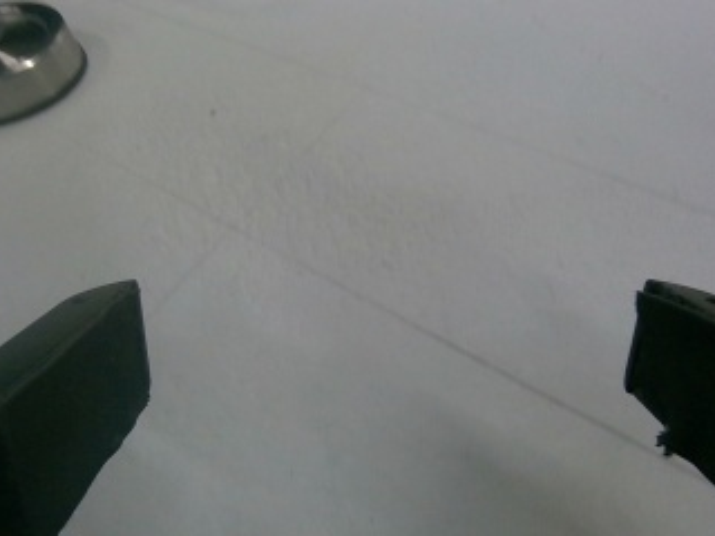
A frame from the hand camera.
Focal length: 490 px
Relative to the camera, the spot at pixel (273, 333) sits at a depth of 158mm.
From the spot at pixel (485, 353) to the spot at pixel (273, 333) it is 68mm.
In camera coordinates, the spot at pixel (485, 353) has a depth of 153mm.
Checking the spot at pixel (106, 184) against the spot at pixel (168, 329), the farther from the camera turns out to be the spot at pixel (106, 184).
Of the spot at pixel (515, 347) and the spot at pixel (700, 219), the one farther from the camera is the spot at pixel (700, 219).
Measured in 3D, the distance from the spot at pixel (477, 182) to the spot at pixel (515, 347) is 69mm.
